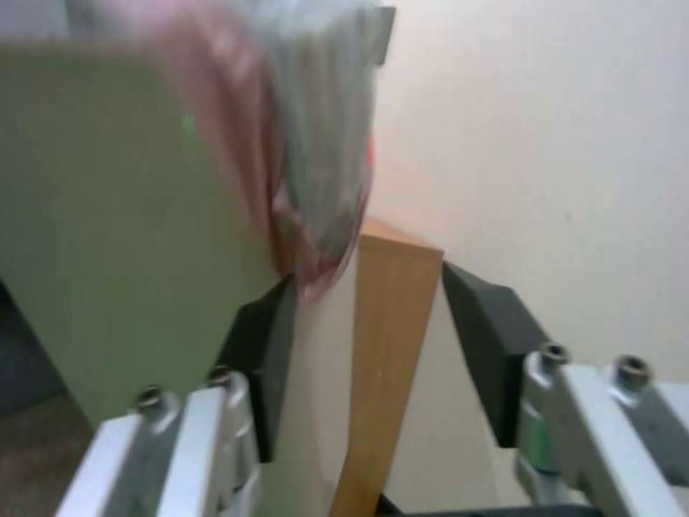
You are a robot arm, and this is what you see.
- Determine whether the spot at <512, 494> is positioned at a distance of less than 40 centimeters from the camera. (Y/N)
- N
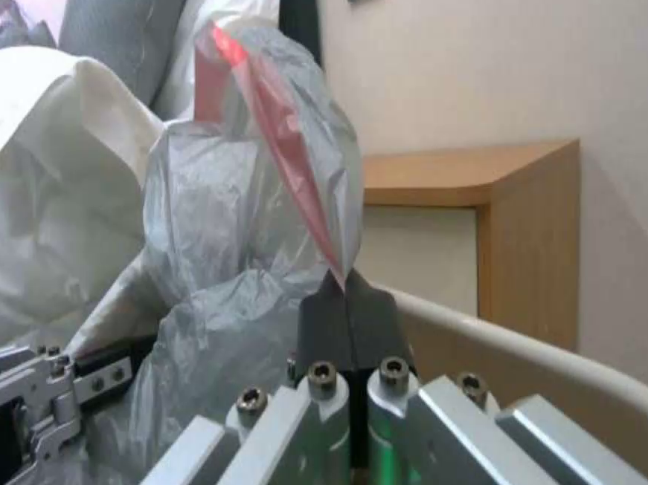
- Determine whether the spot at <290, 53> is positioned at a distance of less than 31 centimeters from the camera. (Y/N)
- Y
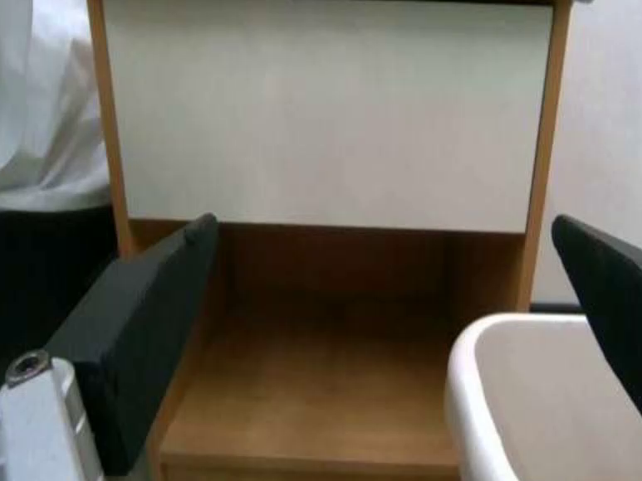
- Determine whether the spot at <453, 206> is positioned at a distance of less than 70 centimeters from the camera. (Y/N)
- Y
